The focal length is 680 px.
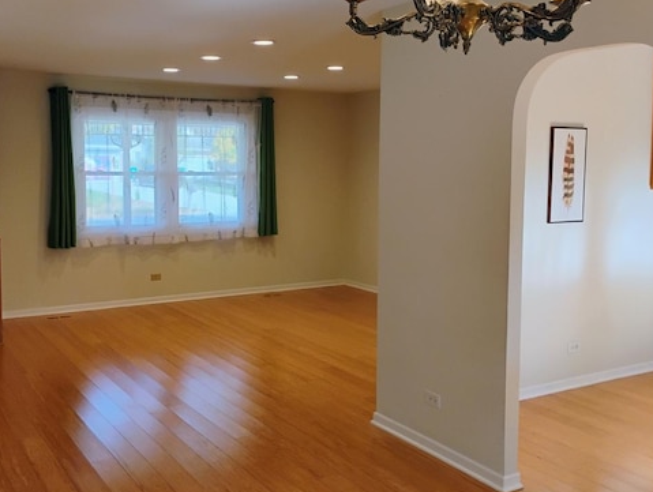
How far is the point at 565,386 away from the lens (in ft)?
15.9

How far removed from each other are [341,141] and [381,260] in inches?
195

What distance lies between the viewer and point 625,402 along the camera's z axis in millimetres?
4609

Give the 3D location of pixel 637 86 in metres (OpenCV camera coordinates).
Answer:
(2.19, -1.13, 4.86)

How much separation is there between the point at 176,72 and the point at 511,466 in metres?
4.79

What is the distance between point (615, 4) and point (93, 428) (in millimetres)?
3465

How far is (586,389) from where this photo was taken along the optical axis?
486cm

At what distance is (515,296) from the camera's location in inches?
129

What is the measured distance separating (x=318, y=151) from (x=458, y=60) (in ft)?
17.1

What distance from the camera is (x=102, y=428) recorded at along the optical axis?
13.1 ft

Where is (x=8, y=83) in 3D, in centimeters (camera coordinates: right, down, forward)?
(-309, -158, 646)

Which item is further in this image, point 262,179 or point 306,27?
point 262,179

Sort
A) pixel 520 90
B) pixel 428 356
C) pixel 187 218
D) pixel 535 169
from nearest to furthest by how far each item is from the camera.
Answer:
1. pixel 520 90
2. pixel 428 356
3. pixel 535 169
4. pixel 187 218

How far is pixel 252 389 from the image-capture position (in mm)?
4767

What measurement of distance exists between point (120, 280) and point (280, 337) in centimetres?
219

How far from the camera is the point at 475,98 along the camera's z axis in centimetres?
331

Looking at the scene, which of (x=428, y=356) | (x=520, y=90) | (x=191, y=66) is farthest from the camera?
(x=191, y=66)

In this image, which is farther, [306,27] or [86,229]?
[86,229]

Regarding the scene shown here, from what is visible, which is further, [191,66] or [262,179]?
[262,179]

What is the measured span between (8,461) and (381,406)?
80.9 inches

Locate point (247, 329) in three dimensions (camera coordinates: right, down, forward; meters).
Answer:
(-0.75, 0.79, 6.51)

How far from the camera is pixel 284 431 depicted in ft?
13.2

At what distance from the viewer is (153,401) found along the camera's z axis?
14.7 ft
